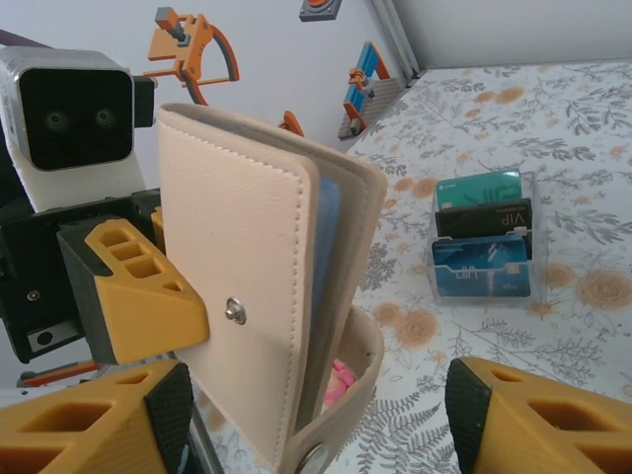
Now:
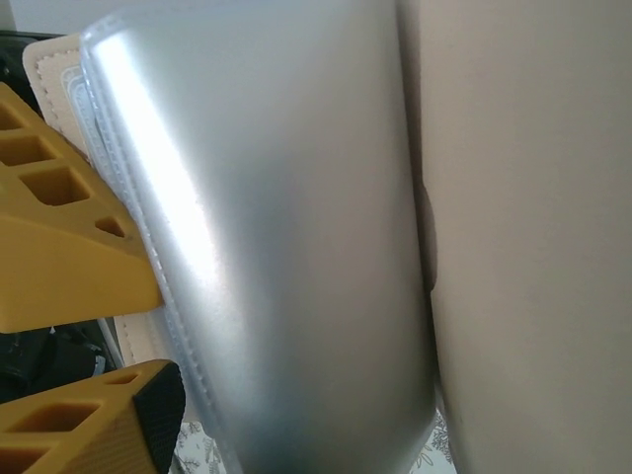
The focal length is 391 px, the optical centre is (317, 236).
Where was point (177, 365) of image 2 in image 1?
on the gripper
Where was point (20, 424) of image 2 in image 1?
on the gripper
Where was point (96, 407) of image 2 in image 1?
on the gripper
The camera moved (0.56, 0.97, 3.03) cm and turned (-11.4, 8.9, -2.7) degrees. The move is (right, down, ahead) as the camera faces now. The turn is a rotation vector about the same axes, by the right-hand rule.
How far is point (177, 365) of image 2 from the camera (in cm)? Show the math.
In image 1: it moves with the camera, so can't triangulate
Depth by eye ~ 9.1 cm
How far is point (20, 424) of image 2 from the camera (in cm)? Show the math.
In image 1: it moves with the camera, so can't triangulate
Depth by eye ~ 6.4 cm
